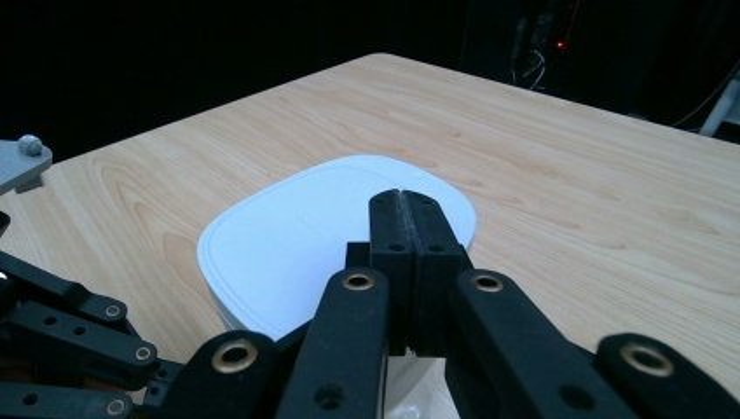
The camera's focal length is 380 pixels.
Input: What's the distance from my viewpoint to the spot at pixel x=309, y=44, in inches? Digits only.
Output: 45.7
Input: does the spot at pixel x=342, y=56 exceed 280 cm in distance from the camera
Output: no
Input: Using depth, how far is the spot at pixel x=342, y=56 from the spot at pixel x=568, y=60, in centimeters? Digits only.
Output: 103.5
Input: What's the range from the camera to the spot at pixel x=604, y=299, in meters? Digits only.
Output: 0.242
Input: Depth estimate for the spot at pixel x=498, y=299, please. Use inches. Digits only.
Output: 2.6
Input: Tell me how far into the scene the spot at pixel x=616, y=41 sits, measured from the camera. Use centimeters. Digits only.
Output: 140.6
